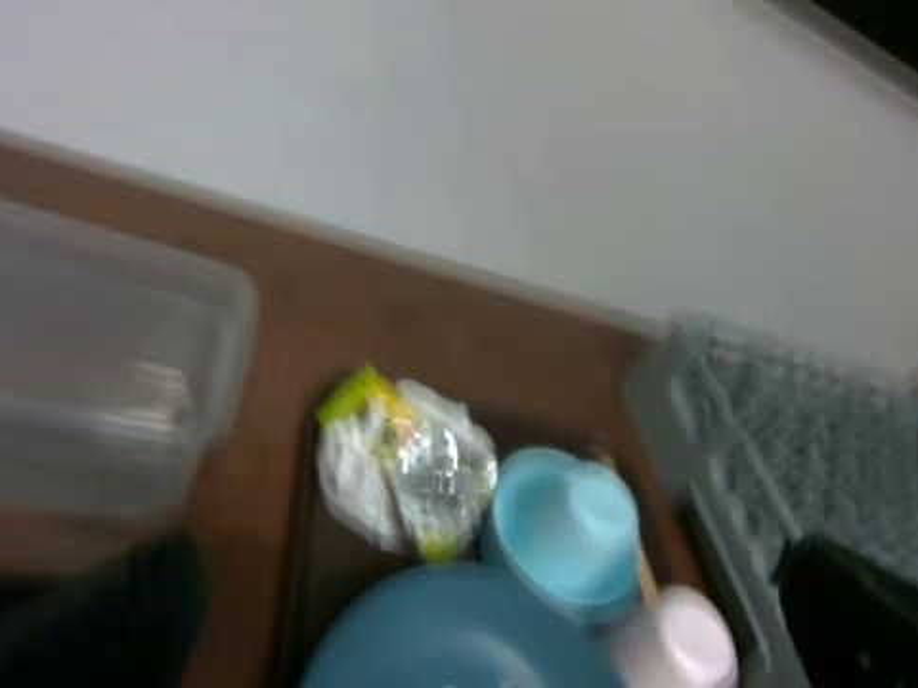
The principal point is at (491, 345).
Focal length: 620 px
**Question:** where's the light-blue cup relative to the fingertips? xyz in centimeters, axes x forward, y right, z up
**Answer:** (30.8, 4.6, -8.9)

